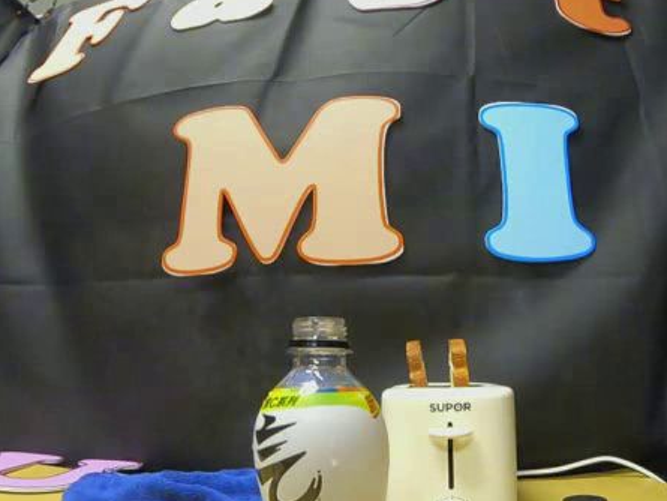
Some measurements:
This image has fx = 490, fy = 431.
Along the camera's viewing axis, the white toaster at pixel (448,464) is 38.8 centimeters out.
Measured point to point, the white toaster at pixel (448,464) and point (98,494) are 40.7 centimeters apart.
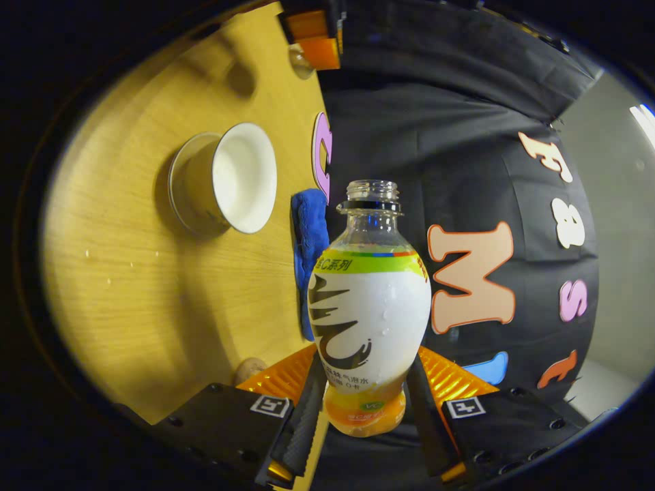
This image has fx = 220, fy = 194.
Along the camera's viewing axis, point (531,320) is 53.5 centimeters out.
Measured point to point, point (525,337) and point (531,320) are 9.1 centimeters apart.
